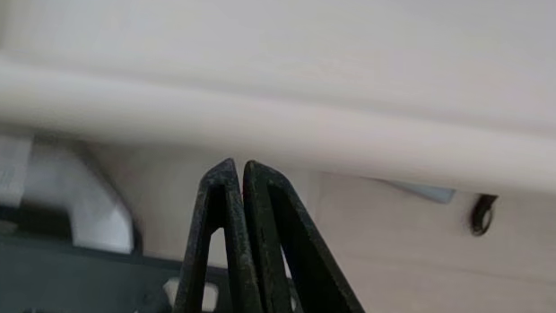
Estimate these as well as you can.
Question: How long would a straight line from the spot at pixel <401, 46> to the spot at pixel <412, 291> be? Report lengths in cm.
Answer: 92.0 centimeters

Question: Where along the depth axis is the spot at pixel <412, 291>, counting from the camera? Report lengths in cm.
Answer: 118.9 centimeters

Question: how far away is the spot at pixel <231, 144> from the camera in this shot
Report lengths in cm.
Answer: 35.0 centimeters

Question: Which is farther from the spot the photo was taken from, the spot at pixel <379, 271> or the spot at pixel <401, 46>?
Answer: The spot at pixel <379, 271>

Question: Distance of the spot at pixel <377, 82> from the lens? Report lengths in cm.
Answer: 35.4 centimeters

